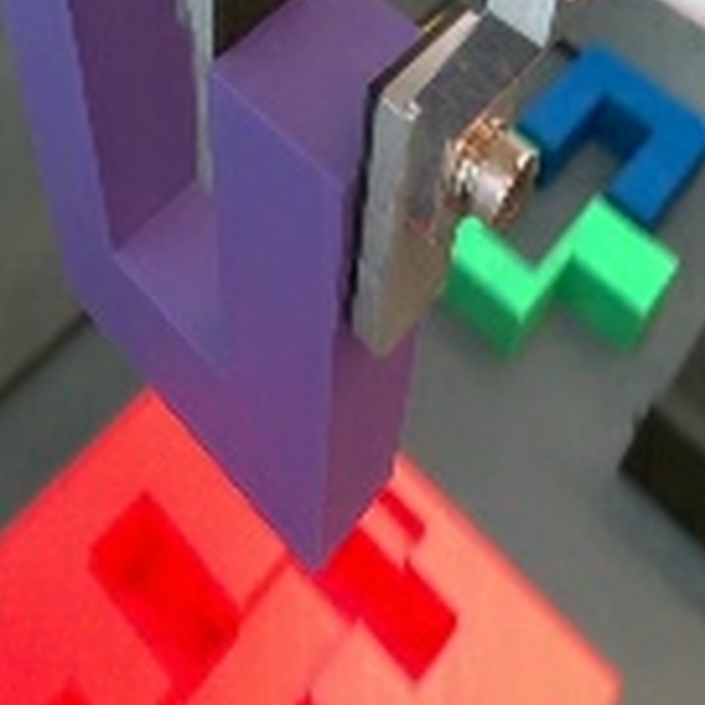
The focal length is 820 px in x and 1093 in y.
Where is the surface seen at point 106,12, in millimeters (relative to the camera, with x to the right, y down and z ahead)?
(-52, -54, 168)

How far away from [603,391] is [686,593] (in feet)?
0.334

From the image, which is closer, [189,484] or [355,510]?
[355,510]

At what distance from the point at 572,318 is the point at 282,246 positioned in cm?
41.4

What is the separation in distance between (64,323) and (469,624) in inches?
10.51

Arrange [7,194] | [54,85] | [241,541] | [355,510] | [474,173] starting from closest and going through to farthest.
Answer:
[474,173], [54,85], [355,510], [241,541], [7,194]

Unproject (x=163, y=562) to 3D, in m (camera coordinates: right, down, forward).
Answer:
(-0.093, 0.077, 0.387)

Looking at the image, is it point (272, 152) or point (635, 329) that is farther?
point (635, 329)

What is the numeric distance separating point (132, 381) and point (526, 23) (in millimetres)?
387

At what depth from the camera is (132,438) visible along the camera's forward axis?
1.260ft

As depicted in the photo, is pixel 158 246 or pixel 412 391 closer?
pixel 158 246

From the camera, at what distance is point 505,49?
120 mm

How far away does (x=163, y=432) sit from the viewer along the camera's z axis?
1.270 ft

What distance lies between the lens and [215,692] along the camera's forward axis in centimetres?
34.1

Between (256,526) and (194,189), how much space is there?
18.0 centimetres

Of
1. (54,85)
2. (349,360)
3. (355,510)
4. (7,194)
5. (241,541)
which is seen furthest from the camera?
(7,194)

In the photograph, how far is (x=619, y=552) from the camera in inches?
17.79

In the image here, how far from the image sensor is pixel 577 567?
17.46 inches

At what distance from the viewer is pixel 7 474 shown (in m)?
0.426

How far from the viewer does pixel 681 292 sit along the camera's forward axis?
1.809 ft

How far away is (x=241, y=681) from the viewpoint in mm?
345

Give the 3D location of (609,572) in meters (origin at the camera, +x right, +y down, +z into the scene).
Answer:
(0.135, 0.088, 0.445)

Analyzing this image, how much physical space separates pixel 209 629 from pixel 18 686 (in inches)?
3.59
